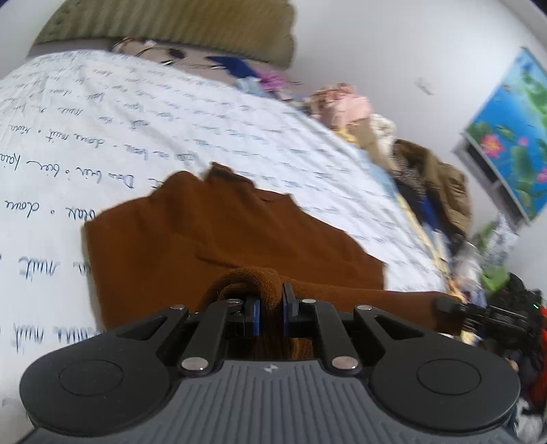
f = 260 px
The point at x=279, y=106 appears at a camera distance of 75.8 centimetres.
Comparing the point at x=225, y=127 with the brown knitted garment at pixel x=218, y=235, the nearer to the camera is the brown knitted garment at pixel x=218, y=235.
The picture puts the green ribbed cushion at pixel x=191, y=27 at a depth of 98.9 centimetres.
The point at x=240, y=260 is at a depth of 29.5 centimetres.
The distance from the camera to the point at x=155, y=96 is 44.0 centimetres.
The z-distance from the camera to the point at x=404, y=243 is 57.3 centimetres.
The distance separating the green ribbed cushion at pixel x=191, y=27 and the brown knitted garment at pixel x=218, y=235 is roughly 131.2 centimetres.
